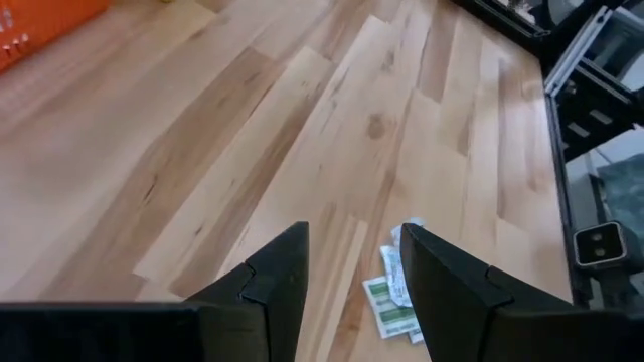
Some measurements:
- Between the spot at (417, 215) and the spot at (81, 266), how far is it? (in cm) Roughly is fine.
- Approximately 25 cm.
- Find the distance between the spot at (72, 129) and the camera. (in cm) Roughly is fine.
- 22 cm, roughly.
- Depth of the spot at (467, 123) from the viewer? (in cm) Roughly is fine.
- That's 41 cm.
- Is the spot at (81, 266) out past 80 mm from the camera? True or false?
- true
